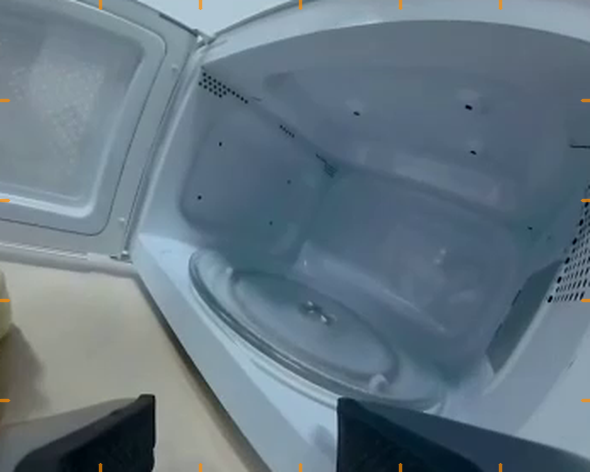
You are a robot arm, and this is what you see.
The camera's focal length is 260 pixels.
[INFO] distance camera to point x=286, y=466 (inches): 3.4
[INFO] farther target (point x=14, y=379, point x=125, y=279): point x=125, y=279
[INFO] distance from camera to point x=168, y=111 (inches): 8.3
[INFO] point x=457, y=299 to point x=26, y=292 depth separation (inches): 6.0
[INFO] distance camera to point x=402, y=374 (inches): 7.5
